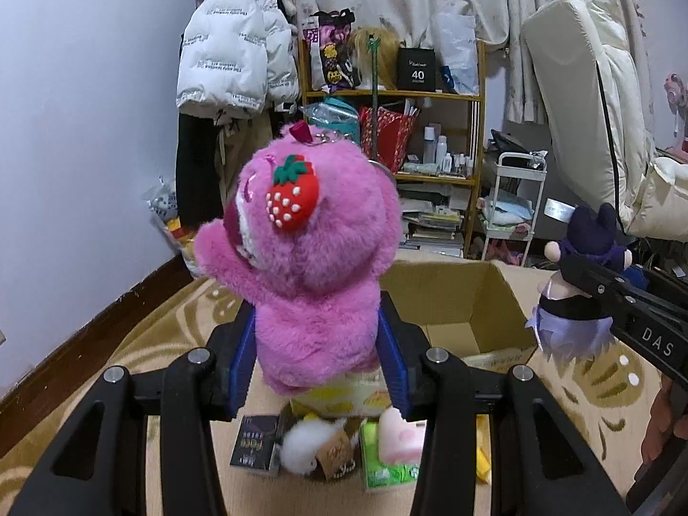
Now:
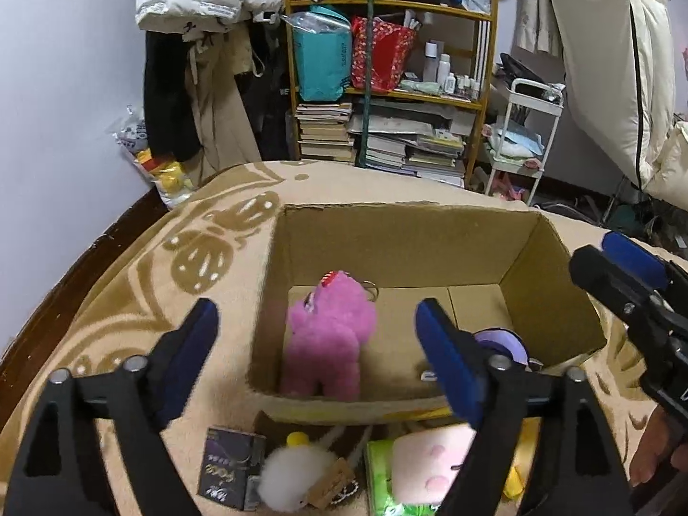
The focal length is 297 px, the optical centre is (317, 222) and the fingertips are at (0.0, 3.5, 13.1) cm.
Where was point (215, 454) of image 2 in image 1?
[248, 431]
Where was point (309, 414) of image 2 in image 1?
[319, 397]
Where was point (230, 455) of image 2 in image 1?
[260, 430]
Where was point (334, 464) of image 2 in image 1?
[337, 432]
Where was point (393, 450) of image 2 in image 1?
[379, 421]
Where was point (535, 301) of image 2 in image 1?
[498, 334]
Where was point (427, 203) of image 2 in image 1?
[400, 263]
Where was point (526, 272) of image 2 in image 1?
[485, 310]
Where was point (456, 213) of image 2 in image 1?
[422, 268]
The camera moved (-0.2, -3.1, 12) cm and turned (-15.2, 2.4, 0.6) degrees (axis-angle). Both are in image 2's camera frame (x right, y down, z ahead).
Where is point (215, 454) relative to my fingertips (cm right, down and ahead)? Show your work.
In image 1: (248, 431)
Lens distortion: too large to triangulate
Estimated depth ~ 15.8 cm
Right of the camera ~ -7.4 cm
Down from the camera ~ 17.0 cm
Offset = (right, down, depth) - fingertips = (-7.4, 17.0, 15.8) - (0.0, 3.5, 13.1) = (-7.4, 13.5, 2.7) cm
Between the fingers? no
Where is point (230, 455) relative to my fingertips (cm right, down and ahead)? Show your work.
In image 1: (260, 430)
Lens distortion: too large to triangulate
Estimated depth ~ 15.6 cm
Right of the camera ~ -6.2 cm
Down from the camera ~ 16.6 cm
Offset = (right, down, depth) - fingertips = (-6.2, 16.6, 15.6) - (0.0, 3.5, 13.1) = (-6.2, 13.1, 2.5) cm
Between the fingers? no
